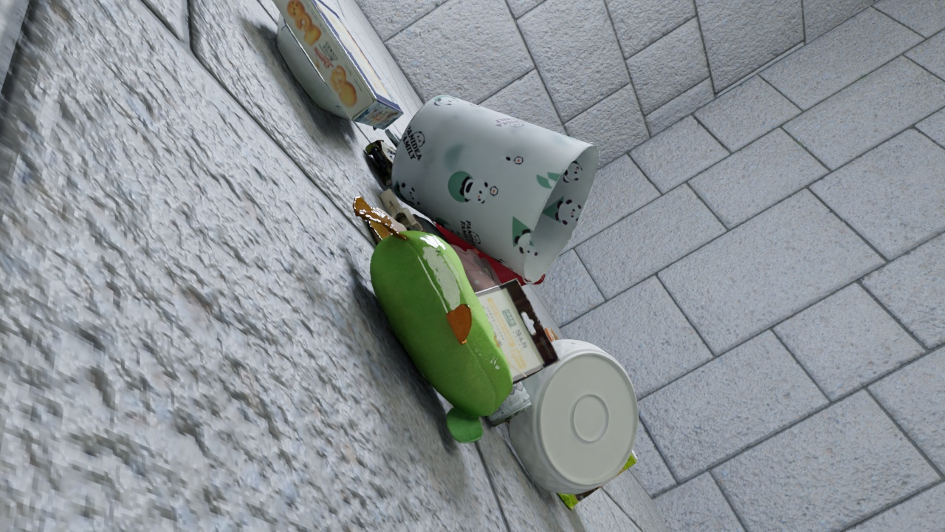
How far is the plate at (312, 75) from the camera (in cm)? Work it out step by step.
Opposite edges: (278, 18), (344, 118)
Physical span ~ 17.4 cm
Span in pixels = sqrt((344 - 278)**2 + (118 - 18)**2) = 120 px
Focal length ~ 680 px
Distance from the camera = focal length * physical span / span in pixels = 680 * 17.4 / 120 = 98.6 cm
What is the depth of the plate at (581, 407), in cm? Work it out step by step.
Opposite edges: (572, 339), (572, 495)
Physical span ~ 20.5 cm
Span in pixels = 495 - 339 = 156 px
Distance from the camera = focal length * physical span / span in pixels = 680 * 20.5 / 156 = 89.4 cm
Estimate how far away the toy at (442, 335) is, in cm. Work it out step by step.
Opposite edges: (359, 197), (476, 441)
Physical span ~ 25.8 cm
Span in pixels = sqrt((476 - 359)**2 + (441 - 197)**2) = 271 px
Distance from the camera = focal length * physical span / span in pixels = 680 * 25.8 / 271 = 64.7 cm
